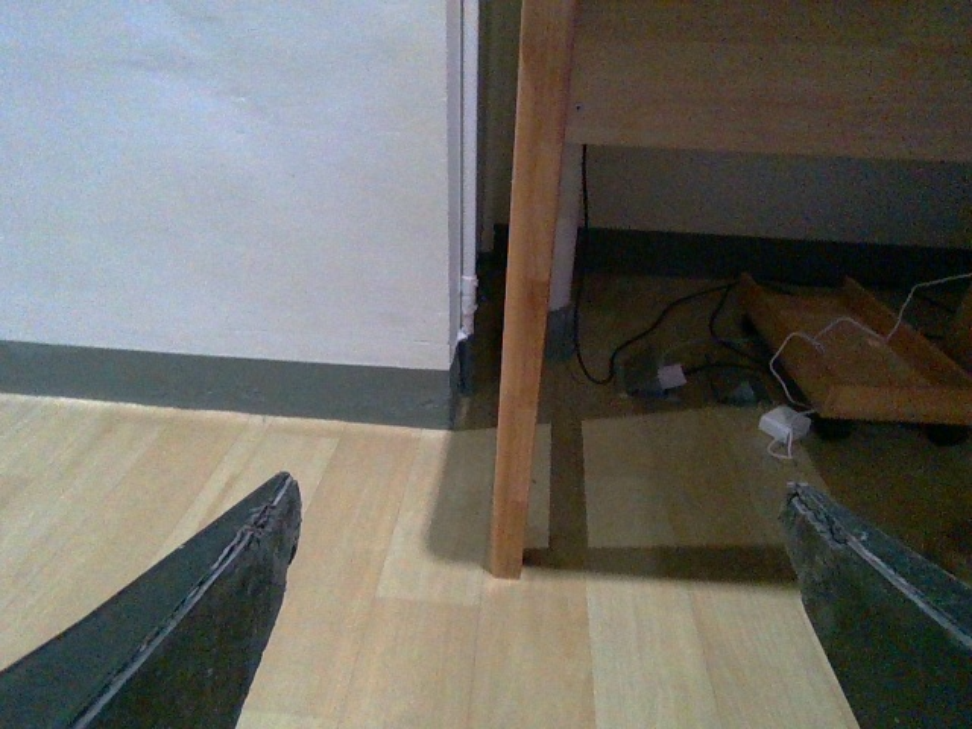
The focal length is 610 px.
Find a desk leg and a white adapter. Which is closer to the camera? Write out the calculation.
Desk leg: at (544, 31), depth ≈ 42.3 cm
White adapter: at (781, 424), depth ≈ 97.2 cm
Depths: 42.3 < 97.2
Closer to the camera: desk leg
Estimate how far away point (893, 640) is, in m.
0.077
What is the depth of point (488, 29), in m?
0.913
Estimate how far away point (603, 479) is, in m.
0.882
